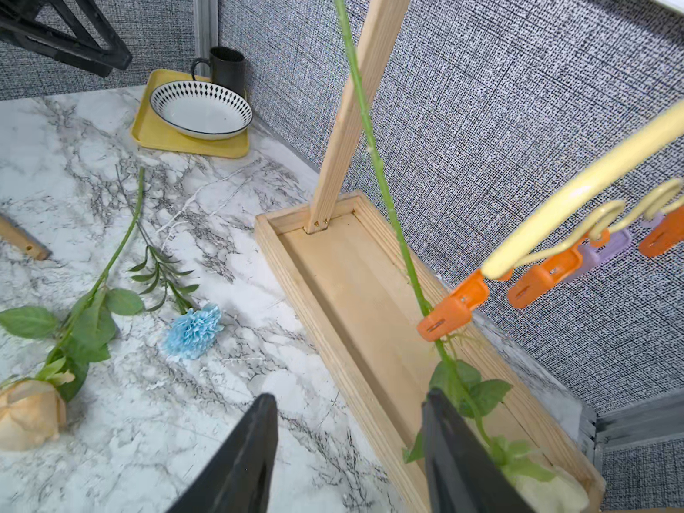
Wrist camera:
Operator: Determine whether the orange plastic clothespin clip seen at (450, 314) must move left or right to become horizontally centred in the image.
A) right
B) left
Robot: B
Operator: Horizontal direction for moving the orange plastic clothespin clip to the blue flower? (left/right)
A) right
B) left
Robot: B
